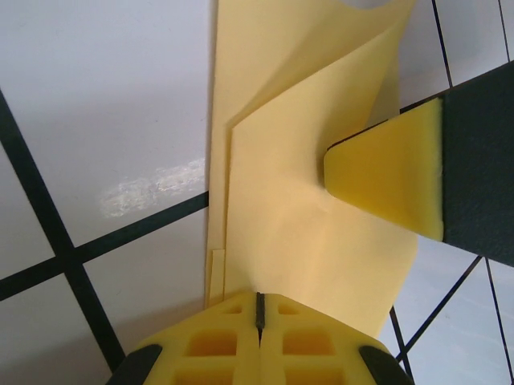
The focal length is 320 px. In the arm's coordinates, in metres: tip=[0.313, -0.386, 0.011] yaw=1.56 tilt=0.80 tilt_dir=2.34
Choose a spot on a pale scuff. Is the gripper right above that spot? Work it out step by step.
Pale scuff: pixel (152, 188)
Where the gripper would land: (253, 306)
Gap right in the picture ≈ -0.031 m
Gap up in the picture ≈ 0.035 m
Picture right, in the arm's axes = (cos(yaw), sin(yaw)) = (cos(1.56), sin(1.56)) = (0.011, 1.000)
Picture up, in the arm's axes = (-sin(yaw), cos(yaw)) = (-1.000, 0.011)
Move = gap right · picture right + gap up · picture up = -0.031 · (0.011, 1.000) + 0.035 · (-1.000, 0.011) = (-0.035, -0.031) m
Target = tip + move = (0.313, -0.386) + (-0.035, -0.031) = (0.278, -0.417) m
Length of the move = √((-0.035)² + (-0.031)²) = 0.047 m
Lined up (within 0.02 m)? 0.047 ≥ 0.02, so no
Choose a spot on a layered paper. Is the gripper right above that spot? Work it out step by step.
Layered paper: pixel (305, 241)
Where the gripper would land: (253, 306)
Gap right in the picture ≈ 0.019 m
Gap up in the picture ≈ 0.019 m
Picture right, in the arm's axes = (cos(yaw), sin(yaw)) = (cos(1.56), sin(1.56)) = (0.011, 1.000)
Picture up, in the arm's axes = (-sin(yaw), cos(yaw)) = (-1.000, 0.011)
Move = gap right · picture right + gap up · picture up = 0.019 · (0.011, 1.000) + 0.019 · (-1.000, 0.011) = (-0.019, 0.019) m
Target = tip + move = (0.313, -0.386) + (-0.019, 0.019) = (0.294, -0.367) m
Length of the move = √((-0.019)² + 0.019²) = 0.027 m
Lined up (within 0.02 m)? 0.027 ≥ 0.02, so no
